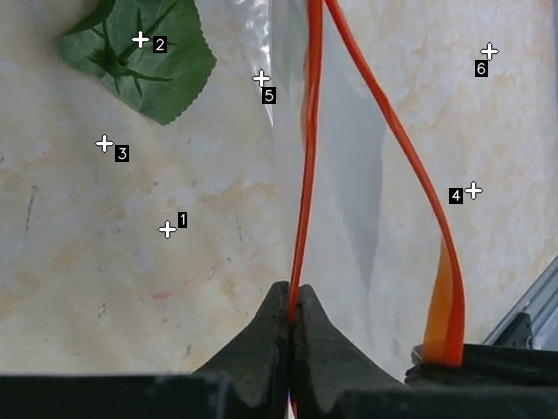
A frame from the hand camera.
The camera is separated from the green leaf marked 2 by 21.6cm.
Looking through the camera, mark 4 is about 44.2cm away.
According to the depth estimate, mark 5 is 26.8cm from the camera.
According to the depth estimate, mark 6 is 44.5cm from the camera.
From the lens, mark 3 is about 21.2cm away.
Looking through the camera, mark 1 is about 23.4cm away.
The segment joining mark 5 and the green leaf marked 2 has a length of 7.4cm.
